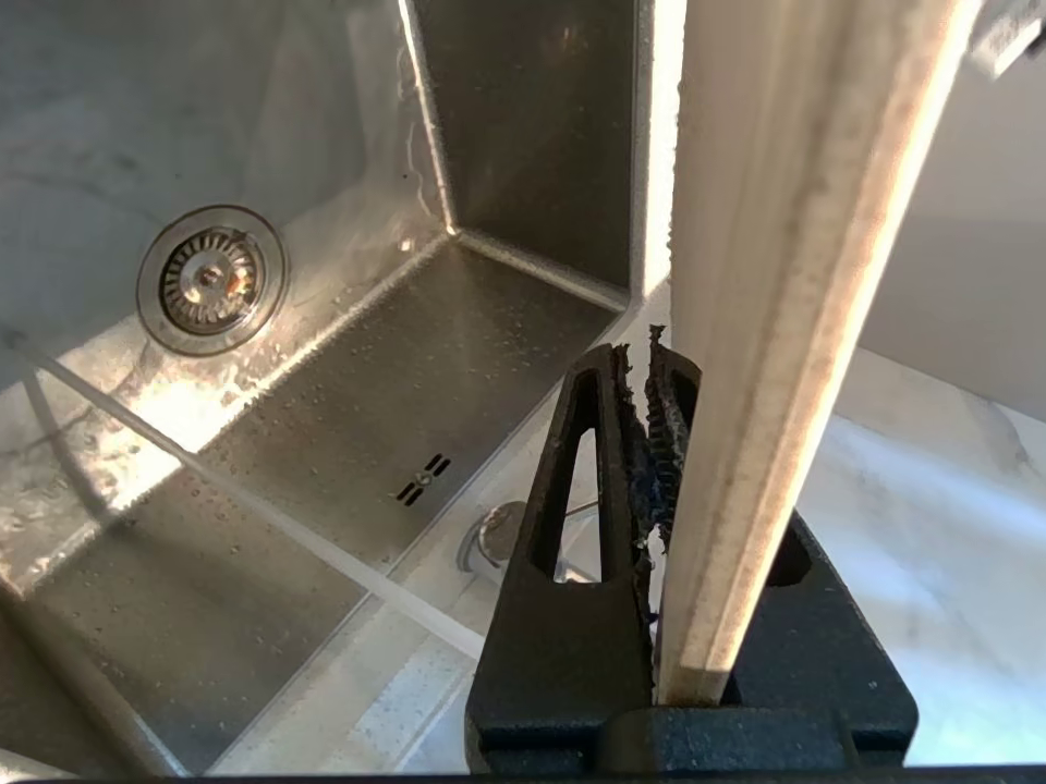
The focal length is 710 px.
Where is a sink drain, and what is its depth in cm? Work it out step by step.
Pixel: (210, 279)
Opposite edges: (211, 207), (211, 354)
Apparent size = 354 − 207 = 147 px
Real size ≈ 11.2 cm
Depth = focal length × real size / apparent size = 710 × 11.2 / 147 = 54.1 cm
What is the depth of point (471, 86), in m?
0.573
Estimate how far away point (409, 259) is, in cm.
67.1
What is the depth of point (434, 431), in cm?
57.4
